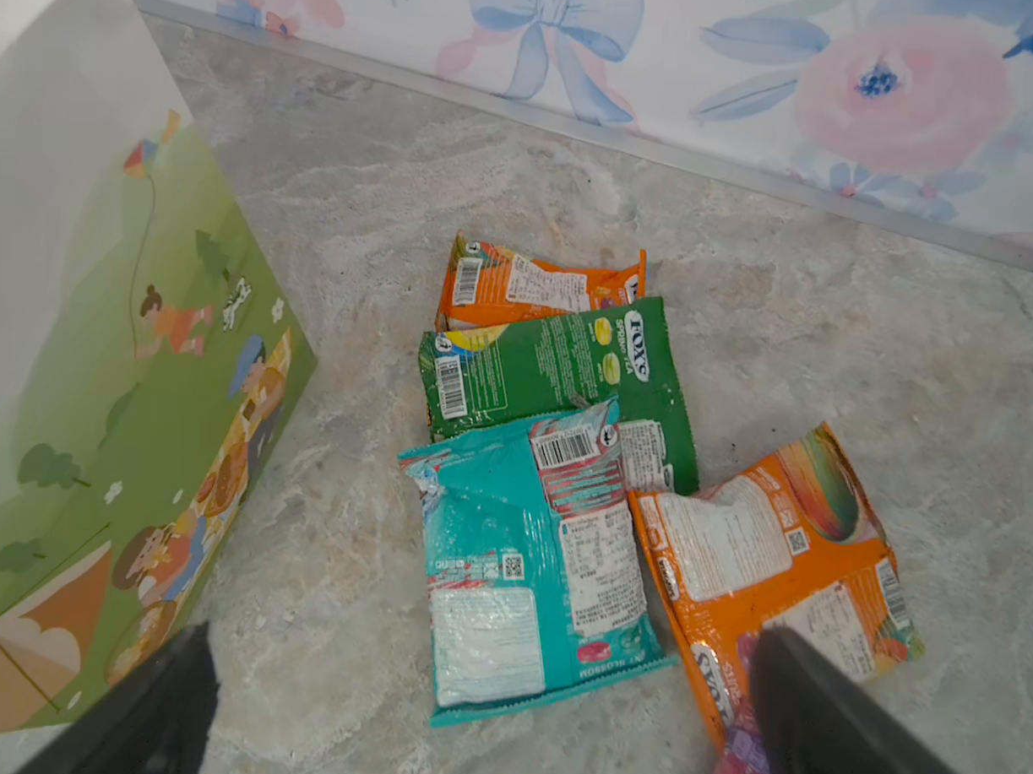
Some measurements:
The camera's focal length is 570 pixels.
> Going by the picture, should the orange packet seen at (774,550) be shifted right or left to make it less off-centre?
left
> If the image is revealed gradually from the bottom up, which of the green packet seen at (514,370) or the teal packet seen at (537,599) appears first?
the teal packet
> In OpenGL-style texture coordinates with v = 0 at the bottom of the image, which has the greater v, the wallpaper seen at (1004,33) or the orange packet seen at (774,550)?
the wallpaper
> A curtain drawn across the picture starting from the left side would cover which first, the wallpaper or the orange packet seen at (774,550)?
the orange packet
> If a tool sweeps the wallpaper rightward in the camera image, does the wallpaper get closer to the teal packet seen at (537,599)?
no
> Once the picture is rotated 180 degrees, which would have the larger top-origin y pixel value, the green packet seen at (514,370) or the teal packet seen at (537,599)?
the green packet
